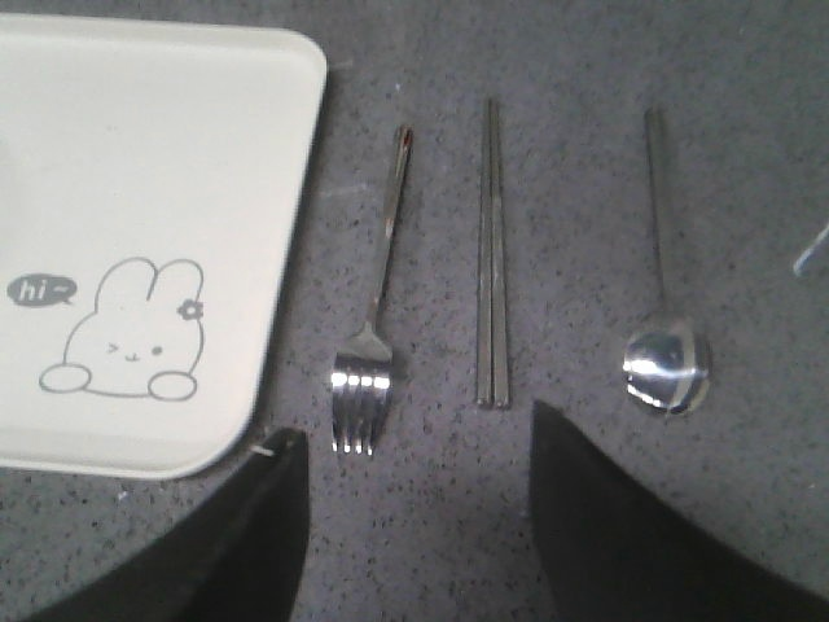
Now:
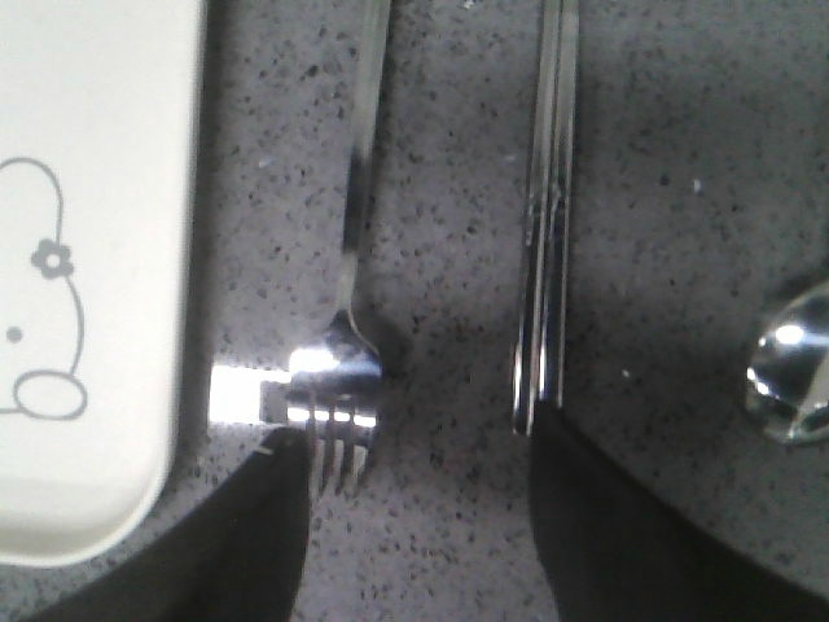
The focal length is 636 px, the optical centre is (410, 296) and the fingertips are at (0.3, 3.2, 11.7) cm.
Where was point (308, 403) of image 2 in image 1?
[346, 371]
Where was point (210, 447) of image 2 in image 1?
[273, 421]
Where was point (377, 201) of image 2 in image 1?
[390, 283]
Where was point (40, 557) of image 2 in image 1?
[139, 473]
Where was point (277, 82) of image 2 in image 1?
[336, 228]
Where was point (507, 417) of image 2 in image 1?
[474, 401]
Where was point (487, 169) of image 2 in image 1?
[455, 267]
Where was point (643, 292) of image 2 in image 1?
[554, 330]
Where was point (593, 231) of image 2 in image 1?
[520, 297]
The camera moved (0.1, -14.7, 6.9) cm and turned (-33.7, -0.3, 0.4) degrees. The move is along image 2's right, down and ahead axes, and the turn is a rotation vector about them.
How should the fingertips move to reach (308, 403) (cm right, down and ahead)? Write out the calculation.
Match in image 1: (346, 371)
Lens distortion: small
With the camera's turn undone = (346, 371) rotated by (33.7, 0.3, -0.4) degrees = (341, -27)
Shift in y = -27 - 403 = -430 px
Pixels from centre = -27 - 296 = -323 px
Depth = (focal length · move down - pixels from centre · move ahead) / shift = (636 · (-14.7) - (-323) · 6.9) / (-430) = (-9349.2 - (-2228.7)) / (-430) = -7120.5 / (-430) = 16.6 cm
Right of the camera = (x - centre x) · depth / focal length = (308 - 410) · 16.6 / 636 = -2.7 cm
Down from the camera = (y - centre y) · depth / focal length = (403 - 296) · 16.6 / 636 = 2.8 cm
From the fingertips = (right, down, depth) - fingertips = (-2.7, 2.8, 16.6) - (0.3, 3.2, 11.7) = (-3.0, -0.4, 4.9) cm
Would the fingertips close on that exact spot? no
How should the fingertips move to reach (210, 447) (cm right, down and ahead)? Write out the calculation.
Match in image 1: (273, 421)
Lens distortion: small
With the camera's turn undone = (273, 421) rotated by (33.7, 0.3, -0.4) degrees = (268, 33)
Shift in y = 33 - 447 = -414 px
Pixels from centre = 33 - 296 = -263 px
Depth = (focal length · move down - pixels from centre · move ahead) / shift = (636 · (-14.7) - (-263) · 6.9) / (-414) = (-9349.2 - (-1814.7)) / (-414) = -7534.5 / (-414) = 18.2 cm
Right of the camera = (x - centre x) · depth / focal length = (210 - 410) · 18.2 / 636 = -5.7 cm
Down from the camera = (y - centre y) · depth / focal length = (447 - 296) · 18.2 / 636 = 4.3 cm
From the fingertips = (right, down, depth) - fingertips = (-5.7, 4.3, 18.2) - (0.3, 3.2, 11.7) = (-6.0, 1.1, 6.5) cm
Would the fingertips close on that exact spot? no
